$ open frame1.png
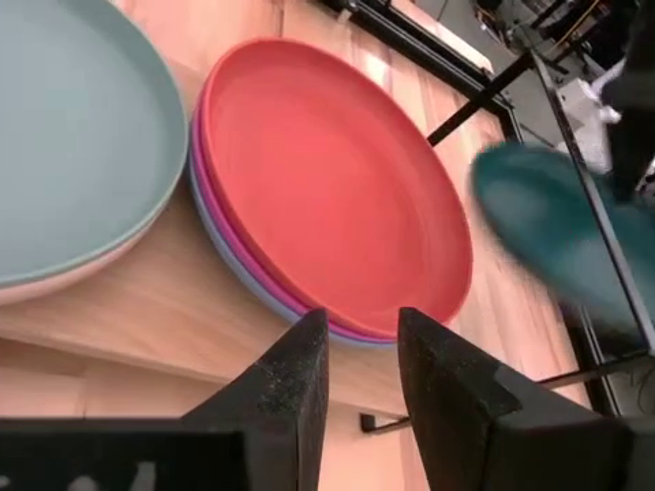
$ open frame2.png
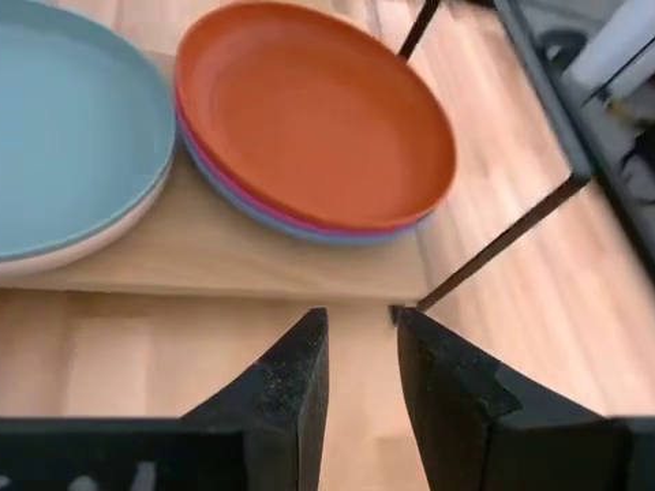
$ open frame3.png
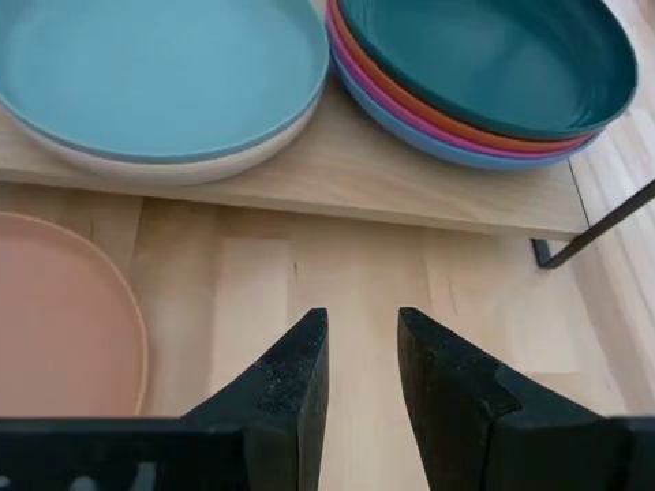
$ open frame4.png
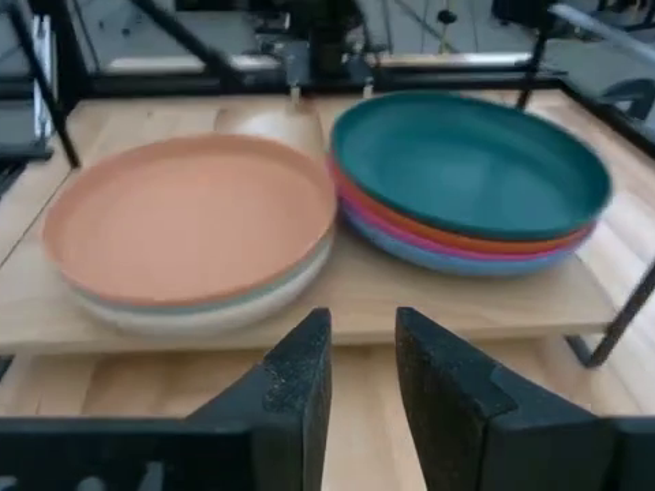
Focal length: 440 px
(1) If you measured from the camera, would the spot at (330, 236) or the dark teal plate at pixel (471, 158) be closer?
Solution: The spot at (330, 236).
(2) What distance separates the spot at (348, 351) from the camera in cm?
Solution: 30.3 cm.
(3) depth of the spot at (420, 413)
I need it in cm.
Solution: 8.6 cm.
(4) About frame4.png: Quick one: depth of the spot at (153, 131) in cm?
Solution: 55.5 cm.
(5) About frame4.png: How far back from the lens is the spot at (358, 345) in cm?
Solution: 30.6 cm.
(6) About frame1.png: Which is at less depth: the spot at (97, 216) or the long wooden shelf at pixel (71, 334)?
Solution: The long wooden shelf at pixel (71, 334).
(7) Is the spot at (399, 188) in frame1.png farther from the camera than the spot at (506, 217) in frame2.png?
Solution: Nope.
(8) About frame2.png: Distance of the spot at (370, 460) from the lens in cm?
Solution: 27.5 cm.
